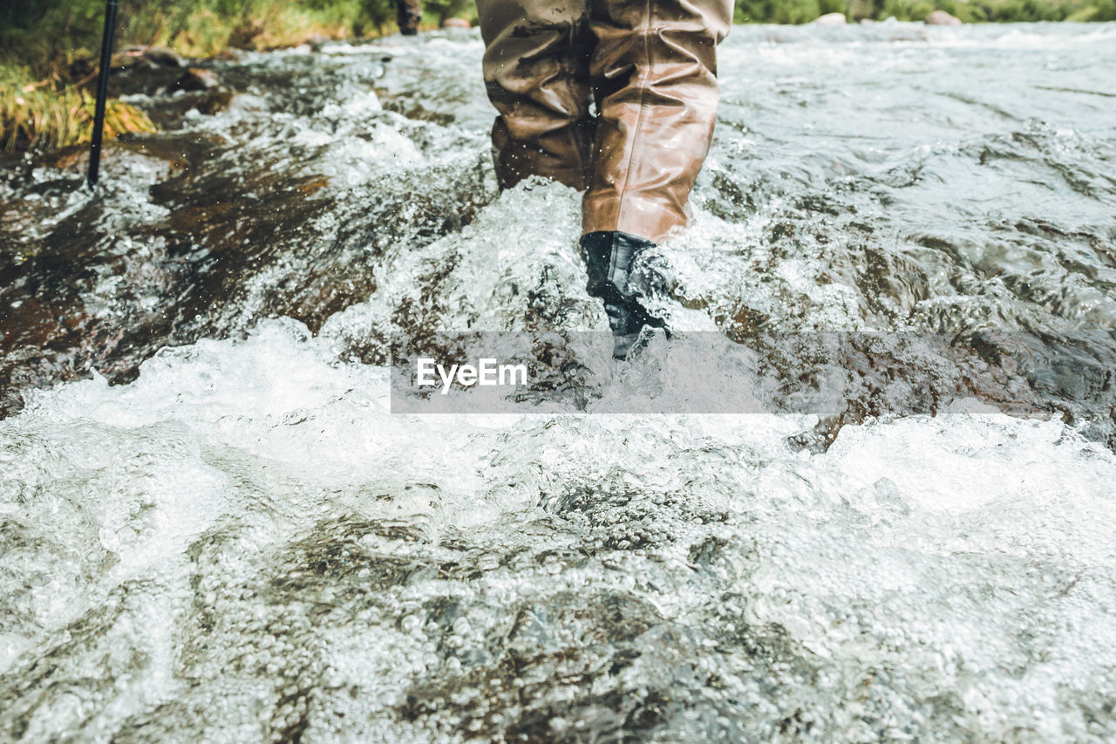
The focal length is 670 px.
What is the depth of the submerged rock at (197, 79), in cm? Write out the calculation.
Endpoints: (171, 86), (218, 83)
Actual span ~ 30.9 cm
Span in the image = sqrt((218 - 171)**2 + (86 - 83)**2) = 47 px
Distance from the camera = focal length * actual span / span in the image = 670 * 30.9 / 47 = 440.5 cm
